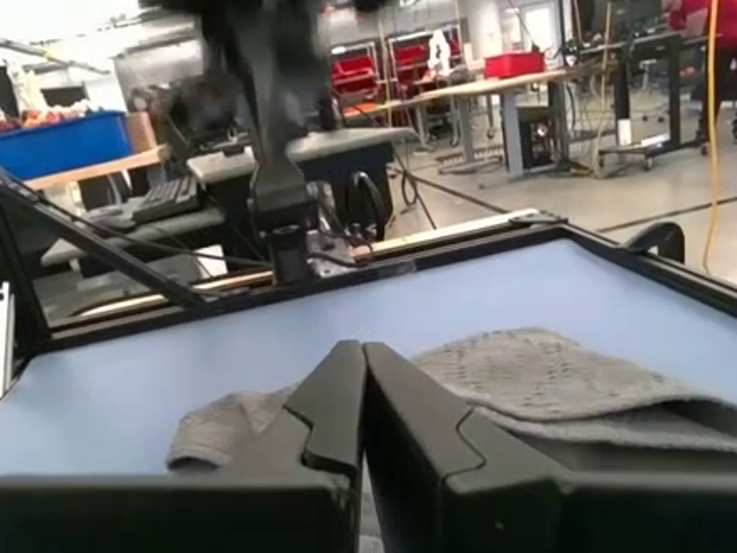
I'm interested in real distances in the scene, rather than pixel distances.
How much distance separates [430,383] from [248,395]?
39.5cm

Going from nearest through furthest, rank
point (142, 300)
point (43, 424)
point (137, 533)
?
point (137, 533), point (43, 424), point (142, 300)

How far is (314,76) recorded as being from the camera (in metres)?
0.34

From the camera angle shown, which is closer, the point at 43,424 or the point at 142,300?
the point at 43,424

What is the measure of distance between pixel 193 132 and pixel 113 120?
2.20 m

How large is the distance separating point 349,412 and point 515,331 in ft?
1.36

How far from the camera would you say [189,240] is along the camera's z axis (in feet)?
3.54

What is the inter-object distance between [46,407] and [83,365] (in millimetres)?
102

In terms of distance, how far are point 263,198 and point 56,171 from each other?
6.633ft

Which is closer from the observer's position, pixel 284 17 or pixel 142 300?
pixel 284 17

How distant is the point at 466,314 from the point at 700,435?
11.53 inches

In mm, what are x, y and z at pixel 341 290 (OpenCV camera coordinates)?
(-40, 20, 755)

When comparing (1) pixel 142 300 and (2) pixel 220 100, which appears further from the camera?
(1) pixel 142 300

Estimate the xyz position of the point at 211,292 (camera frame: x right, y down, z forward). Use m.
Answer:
(-0.225, 0.023, 0.757)

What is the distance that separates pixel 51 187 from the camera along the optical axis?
88.76 inches

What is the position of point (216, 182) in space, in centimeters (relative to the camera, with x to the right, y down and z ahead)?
(-29.4, -18.1, 102.3)

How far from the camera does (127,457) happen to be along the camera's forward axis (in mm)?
453

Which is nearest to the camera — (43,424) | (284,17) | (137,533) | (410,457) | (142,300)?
(137,533)

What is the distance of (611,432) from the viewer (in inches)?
13.54

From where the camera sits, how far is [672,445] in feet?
1.07

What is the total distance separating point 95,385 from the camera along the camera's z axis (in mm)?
602

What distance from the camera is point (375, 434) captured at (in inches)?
3.55

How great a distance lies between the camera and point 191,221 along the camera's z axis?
1082mm
